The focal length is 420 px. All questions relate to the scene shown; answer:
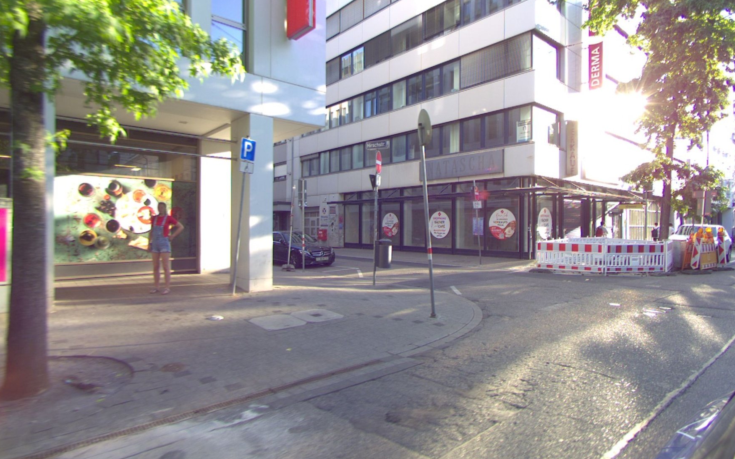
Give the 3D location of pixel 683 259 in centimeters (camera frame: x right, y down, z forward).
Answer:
(1174, 109, 1587)

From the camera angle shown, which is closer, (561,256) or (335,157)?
(561,256)

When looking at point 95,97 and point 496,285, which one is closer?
point 95,97

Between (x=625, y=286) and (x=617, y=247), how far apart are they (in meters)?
4.23

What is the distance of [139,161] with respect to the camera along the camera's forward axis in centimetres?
1316

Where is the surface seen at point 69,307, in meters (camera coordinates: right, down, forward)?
(-5.07, 1.27, 6.93)

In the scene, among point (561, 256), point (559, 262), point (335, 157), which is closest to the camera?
point (559, 262)

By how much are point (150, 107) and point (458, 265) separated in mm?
13850

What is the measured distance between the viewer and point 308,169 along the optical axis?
31529 millimetres

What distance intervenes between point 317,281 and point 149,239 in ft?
13.6

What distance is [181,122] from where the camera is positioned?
10456 mm

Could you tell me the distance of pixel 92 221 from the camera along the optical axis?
10157mm

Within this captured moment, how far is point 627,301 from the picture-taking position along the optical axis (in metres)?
8.69

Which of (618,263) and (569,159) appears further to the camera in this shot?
(569,159)

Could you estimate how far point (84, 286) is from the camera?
8835 millimetres

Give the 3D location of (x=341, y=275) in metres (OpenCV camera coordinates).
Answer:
(-0.86, 1.42, 13.40)

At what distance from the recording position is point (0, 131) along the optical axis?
263 inches

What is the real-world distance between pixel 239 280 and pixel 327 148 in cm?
2106

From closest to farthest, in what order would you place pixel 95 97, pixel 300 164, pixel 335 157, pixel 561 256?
1. pixel 95 97
2. pixel 561 256
3. pixel 335 157
4. pixel 300 164

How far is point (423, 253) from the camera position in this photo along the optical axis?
2223 cm

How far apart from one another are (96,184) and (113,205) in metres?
0.62

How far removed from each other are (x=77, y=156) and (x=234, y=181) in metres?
6.14

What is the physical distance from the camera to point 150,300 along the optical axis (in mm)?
7786
